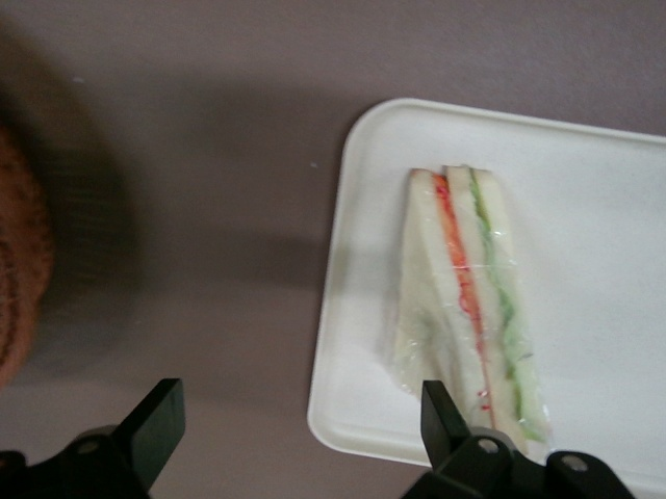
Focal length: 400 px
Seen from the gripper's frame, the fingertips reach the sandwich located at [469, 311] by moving 0.08 metres to the right, 0.02 metres up and 0.05 metres forward.
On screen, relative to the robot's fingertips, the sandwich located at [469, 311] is higher.
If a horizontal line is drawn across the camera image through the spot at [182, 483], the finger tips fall above it.
